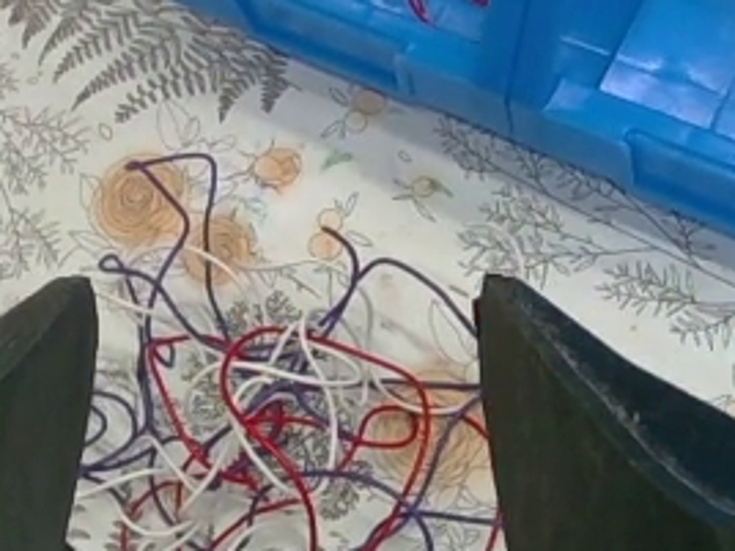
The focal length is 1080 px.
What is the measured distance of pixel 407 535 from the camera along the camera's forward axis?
364 mm

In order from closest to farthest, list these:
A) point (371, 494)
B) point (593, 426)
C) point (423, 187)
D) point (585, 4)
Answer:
1. point (593, 426)
2. point (585, 4)
3. point (371, 494)
4. point (423, 187)

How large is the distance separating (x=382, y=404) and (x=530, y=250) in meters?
0.075

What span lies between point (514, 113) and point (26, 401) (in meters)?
0.265

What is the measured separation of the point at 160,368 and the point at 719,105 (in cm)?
22.3

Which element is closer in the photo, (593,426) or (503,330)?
(593,426)

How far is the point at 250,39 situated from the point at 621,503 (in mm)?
374

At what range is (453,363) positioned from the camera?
379 millimetres

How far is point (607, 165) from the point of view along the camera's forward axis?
14.00 inches

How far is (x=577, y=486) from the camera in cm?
10.1

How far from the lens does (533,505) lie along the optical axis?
0.119m

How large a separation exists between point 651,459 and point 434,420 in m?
0.288

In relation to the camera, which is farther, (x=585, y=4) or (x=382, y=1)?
(x=382, y=1)

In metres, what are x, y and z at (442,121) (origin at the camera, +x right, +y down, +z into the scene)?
(0.028, -0.059, 0.410)

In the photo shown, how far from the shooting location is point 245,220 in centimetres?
41.1

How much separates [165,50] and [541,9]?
18.4 centimetres

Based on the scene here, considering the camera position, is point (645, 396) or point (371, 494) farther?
point (371, 494)

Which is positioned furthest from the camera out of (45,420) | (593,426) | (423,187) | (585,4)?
(423,187)

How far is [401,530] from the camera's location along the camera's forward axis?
365 millimetres

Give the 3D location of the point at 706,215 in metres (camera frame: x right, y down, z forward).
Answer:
(0.108, -0.020, 0.351)

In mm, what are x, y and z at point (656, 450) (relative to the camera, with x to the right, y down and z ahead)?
(23, 14, 89)

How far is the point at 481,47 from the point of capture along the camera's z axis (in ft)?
1.118

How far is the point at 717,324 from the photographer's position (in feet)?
1.207
